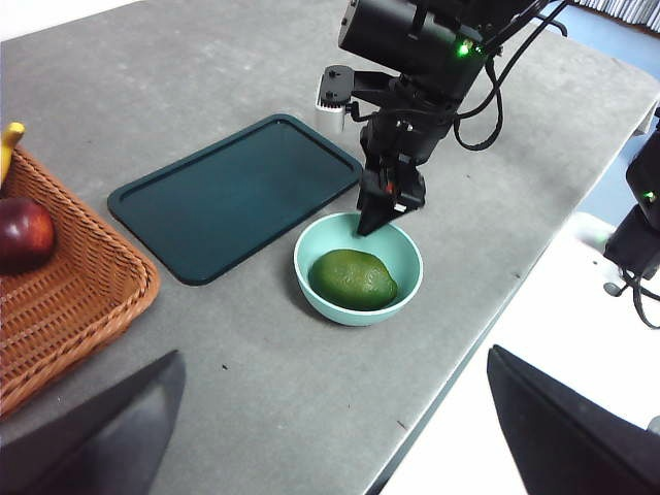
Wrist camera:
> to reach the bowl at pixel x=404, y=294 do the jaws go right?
yes
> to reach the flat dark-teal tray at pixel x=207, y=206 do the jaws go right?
no
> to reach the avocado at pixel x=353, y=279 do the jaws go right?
yes
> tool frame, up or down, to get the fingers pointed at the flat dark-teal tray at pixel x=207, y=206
down
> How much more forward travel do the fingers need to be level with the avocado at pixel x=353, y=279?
roughly 29.1 cm
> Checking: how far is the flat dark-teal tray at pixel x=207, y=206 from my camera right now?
roughly 52.4 cm
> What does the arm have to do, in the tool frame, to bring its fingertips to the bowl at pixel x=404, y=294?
6.2 cm right, 12.4 cm down and 29.2 cm forward
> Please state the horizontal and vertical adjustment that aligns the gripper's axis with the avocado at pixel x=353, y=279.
1.3 cm right and 10.9 cm down
